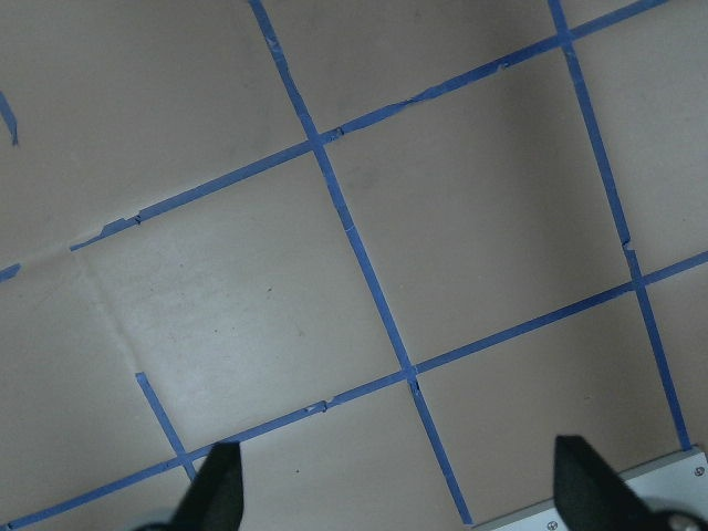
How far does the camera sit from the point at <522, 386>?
0.514 m
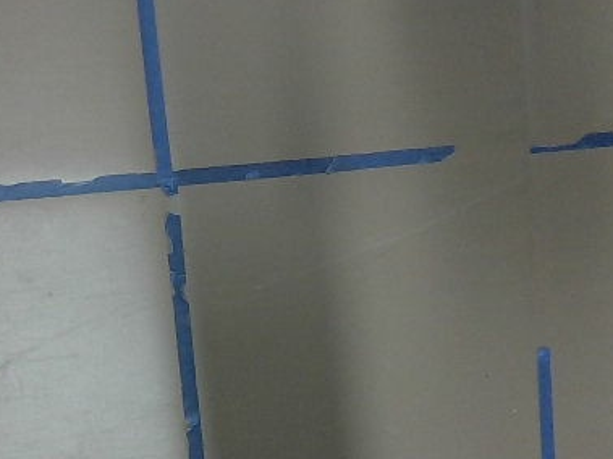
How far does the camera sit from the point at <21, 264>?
0.452 m
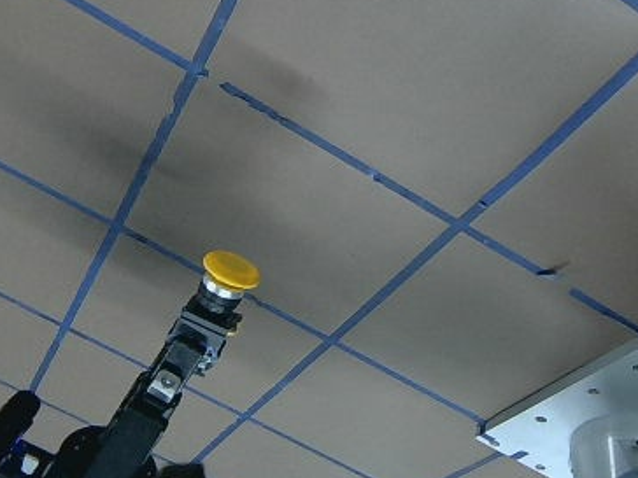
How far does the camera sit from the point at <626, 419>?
0.756 m
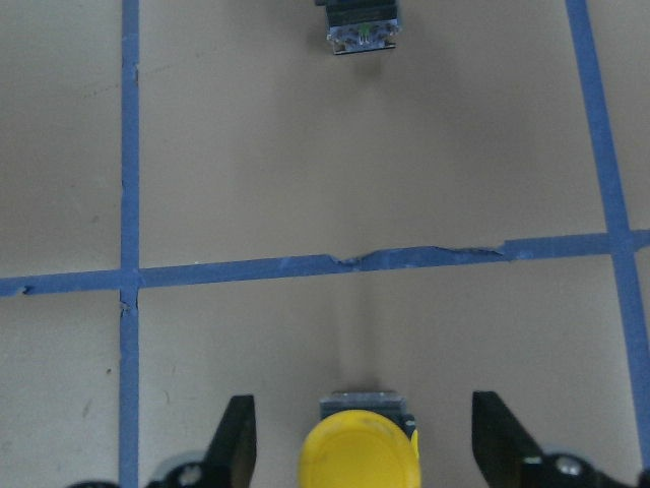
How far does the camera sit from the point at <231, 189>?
0.241 m
